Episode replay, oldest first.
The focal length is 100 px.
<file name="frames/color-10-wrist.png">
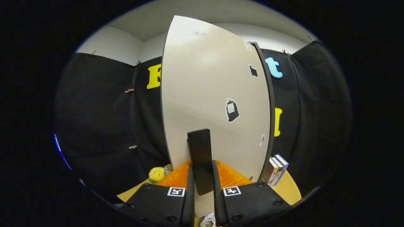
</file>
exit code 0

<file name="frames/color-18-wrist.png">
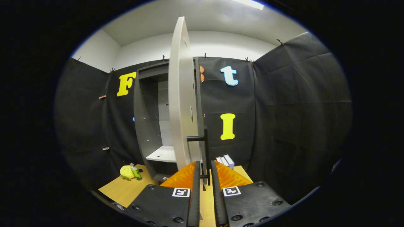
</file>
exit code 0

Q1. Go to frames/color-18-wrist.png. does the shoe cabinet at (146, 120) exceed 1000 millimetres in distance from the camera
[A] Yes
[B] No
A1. [B] No

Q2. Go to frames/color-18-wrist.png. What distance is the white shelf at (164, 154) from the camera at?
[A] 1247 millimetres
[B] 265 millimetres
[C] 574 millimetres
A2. [C] 574 millimetres

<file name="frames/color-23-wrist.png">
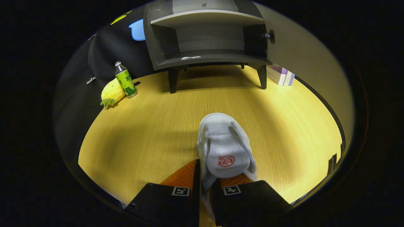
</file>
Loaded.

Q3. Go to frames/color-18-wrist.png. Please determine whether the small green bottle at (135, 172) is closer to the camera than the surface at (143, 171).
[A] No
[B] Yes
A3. [B] Yes

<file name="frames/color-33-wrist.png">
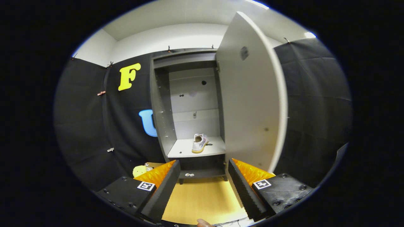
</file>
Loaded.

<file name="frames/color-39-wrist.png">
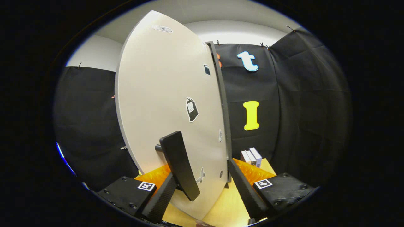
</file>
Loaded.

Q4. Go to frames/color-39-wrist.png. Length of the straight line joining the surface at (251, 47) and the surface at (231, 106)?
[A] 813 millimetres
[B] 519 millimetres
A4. [A] 813 millimetres

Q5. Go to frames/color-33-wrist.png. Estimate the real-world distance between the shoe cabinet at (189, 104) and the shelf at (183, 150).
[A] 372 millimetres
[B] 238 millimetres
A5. [A] 372 millimetres

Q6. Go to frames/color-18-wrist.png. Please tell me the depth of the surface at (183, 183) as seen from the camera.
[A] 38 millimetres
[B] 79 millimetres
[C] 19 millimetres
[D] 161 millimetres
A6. [B] 79 millimetres

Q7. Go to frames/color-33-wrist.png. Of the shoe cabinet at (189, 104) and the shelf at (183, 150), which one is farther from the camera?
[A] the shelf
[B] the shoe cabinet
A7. [B] the shoe cabinet

